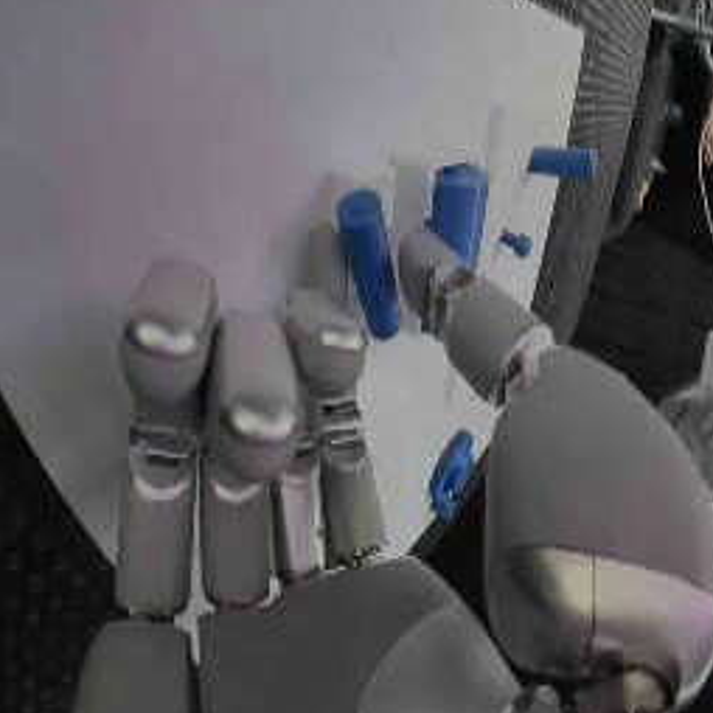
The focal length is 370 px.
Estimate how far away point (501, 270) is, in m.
0.27
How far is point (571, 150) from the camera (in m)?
0.22
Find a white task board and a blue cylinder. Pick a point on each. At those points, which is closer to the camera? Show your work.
White task board: pixel (91, 99), depth ≈ 6.2 cm
Blue cylinder: pixel (363, 234), depth ≈ 12.2 cm
Depths: 6.2 < 12.2
Closer: white task board
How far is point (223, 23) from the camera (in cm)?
7.8
